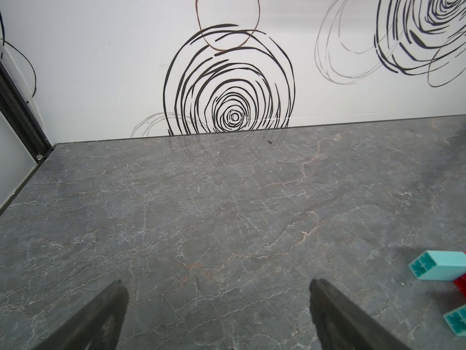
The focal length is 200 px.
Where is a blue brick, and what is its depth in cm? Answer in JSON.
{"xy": [436, 265], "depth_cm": 20.1}
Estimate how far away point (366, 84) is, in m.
0.486
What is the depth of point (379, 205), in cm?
29.5
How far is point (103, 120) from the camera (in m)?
0.436
